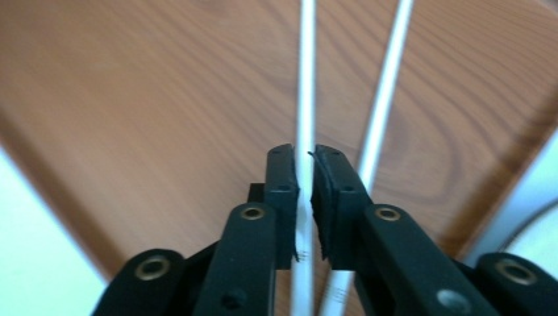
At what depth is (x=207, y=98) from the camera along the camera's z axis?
14.1 centimetres

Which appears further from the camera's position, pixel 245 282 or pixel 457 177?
pixel 457 177

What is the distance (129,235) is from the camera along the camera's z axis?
0.12m

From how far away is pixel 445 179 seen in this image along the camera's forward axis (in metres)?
0.13

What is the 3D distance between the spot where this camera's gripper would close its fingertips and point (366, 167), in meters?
0.04

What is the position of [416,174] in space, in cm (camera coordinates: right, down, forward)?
(6.4, 0.7, 13.1)

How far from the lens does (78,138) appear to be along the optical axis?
0.14 m

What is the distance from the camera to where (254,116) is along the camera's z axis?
139 millimetres

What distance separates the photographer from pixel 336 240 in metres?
0.08

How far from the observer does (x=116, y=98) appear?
0.14 meters

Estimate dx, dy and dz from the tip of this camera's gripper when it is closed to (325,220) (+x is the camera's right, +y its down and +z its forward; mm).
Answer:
(5, 9, -31)

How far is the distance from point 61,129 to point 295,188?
0.13m

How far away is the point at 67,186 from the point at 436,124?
0.17 meters

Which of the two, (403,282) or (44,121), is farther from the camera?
(44,121)

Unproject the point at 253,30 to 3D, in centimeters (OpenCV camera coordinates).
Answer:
(-1.3, -6.8, 15.2)

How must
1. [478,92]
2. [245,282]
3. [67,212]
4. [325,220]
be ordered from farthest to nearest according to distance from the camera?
[478,92]
[67,212]
[325,220]
[245,282]

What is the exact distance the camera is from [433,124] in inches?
5.43

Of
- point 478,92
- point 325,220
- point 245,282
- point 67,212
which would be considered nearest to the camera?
point 245,282

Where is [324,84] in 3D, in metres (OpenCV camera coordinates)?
(0.023, -0.037, 0.144)

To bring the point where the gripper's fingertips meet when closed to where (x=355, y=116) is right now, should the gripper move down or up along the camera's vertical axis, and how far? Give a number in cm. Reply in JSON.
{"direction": "up", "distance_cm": 2.9}

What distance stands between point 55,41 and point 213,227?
13.1 centimetres

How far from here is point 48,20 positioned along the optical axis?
0.503 ft

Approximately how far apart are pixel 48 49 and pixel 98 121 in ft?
0.17

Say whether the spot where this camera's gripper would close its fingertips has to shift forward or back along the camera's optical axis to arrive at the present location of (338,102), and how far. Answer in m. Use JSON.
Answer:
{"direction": "forward", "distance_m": 0.029}

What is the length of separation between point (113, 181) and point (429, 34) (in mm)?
176
